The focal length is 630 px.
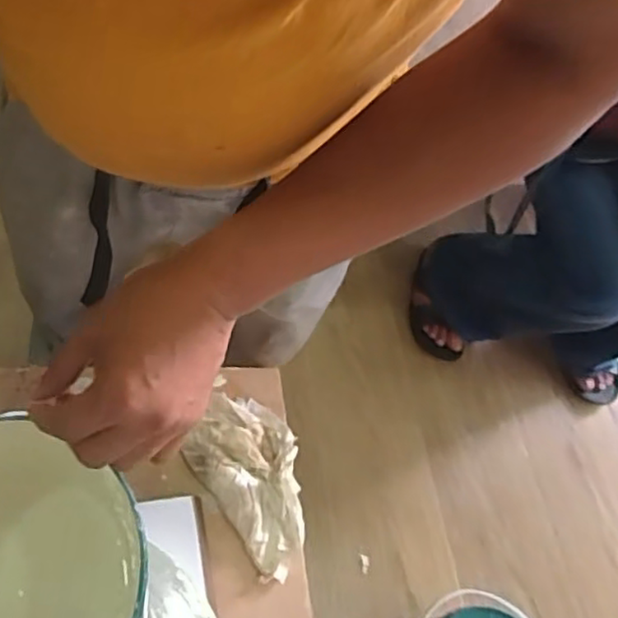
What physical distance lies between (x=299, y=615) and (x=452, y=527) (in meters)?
0.716

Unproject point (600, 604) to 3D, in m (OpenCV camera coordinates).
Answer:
(0.465, 0.482, 1.346)

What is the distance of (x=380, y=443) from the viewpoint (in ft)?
4.428

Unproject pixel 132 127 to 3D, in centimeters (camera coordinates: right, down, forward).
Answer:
(-10.1, -10.3, 33.5)

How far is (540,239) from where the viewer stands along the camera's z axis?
1.187 m

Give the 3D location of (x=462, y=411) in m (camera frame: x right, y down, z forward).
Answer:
(0.281, 0.185, 1.431)

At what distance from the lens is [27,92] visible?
1.158ft

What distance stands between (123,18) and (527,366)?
1.397m

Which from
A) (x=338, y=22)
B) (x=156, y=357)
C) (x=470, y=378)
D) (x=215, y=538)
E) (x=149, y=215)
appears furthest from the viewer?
(x=470, y=378)

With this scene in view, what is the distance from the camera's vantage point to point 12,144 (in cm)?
51.1

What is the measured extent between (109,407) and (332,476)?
0.988 m

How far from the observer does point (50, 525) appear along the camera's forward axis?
54.7 cm

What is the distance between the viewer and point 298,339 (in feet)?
2.661

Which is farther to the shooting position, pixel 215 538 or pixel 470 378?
pixel 470 378

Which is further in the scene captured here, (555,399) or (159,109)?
(555,399)

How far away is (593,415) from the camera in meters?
1.515

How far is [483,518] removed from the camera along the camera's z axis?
1338 mm

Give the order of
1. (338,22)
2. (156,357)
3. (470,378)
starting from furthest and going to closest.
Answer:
(470,378)
(156,357)
(338,22)

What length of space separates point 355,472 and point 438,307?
0.403 meters

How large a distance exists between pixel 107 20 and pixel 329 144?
0.157 metres

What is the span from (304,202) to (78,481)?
35.7cm

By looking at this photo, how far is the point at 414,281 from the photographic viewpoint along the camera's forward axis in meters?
1.503

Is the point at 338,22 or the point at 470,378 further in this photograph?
the point at 470,378
